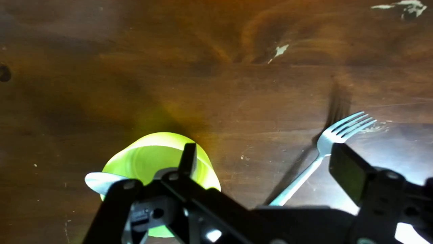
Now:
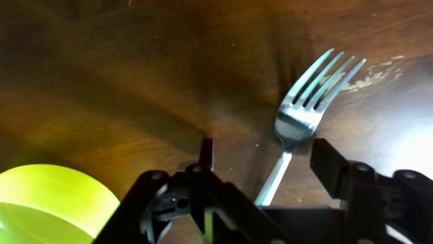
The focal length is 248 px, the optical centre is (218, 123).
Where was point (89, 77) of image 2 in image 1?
[228, 92]
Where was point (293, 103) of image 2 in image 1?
[331, 132]
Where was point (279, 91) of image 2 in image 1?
[325, 124]
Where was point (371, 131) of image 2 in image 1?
[366, 157]
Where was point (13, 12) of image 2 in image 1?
[207, 51]
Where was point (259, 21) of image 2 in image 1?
[328, 87]
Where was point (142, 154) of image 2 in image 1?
[236, 141]
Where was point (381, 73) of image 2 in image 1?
[379, 127]
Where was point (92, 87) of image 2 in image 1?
[227, 98]
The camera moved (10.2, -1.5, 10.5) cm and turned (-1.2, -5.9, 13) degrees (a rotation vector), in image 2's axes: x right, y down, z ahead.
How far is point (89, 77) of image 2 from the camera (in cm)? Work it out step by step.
Same point in image 1: (228, 92)
Lens distortion: small
Corrected for the turn = (228, 92) rotated by (1.2, 5.9, -13) degrees = (246, 82)
Shift in x = 246 - 89 = 157 px
Pixels from centre = 246 - 218 = 28 px
Depth = (focal length * move right - pixels from centre * move ahead) / shift = (248 * 10.2 - 28 * 10.5) / 157 = (2529.6 - 294) / 157 = 2235.6 / 157 = 14.2 cm
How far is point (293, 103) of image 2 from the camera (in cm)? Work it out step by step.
Same point in image 1: (331, 132)
Lens distortion: small
Corrected for the turn = (331, 132) rotated by (1.2, 5.9, -13) degrees = (362, 97)
Shift in x = 362 - 293 = 69 px
Pixels from centre = 362 - 218 = 144 px
Depth = (focal length * move right - pixels from centre * move ahead) / shift = (248 * 10.2 - 144 * 10.5) / 69 = (2529.6 - 1512) / 69 = 1017.6 / 69 = 14.7 cm
